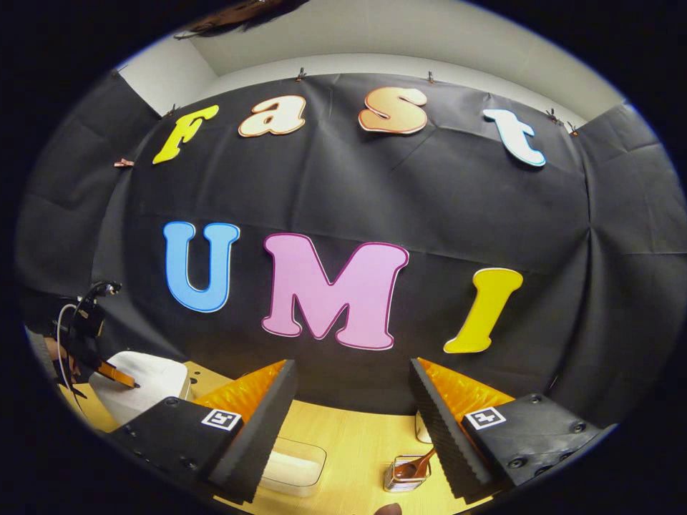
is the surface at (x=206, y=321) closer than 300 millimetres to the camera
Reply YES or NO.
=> NO.
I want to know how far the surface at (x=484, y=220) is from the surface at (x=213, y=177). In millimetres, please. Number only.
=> 760
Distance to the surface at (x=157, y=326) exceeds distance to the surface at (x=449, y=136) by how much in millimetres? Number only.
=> 130
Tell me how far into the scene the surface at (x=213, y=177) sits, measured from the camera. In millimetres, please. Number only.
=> 562
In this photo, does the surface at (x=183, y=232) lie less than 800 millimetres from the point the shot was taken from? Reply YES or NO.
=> YES.
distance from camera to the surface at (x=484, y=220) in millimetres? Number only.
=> 497
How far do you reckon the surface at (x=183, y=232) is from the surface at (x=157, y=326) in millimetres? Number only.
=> 473
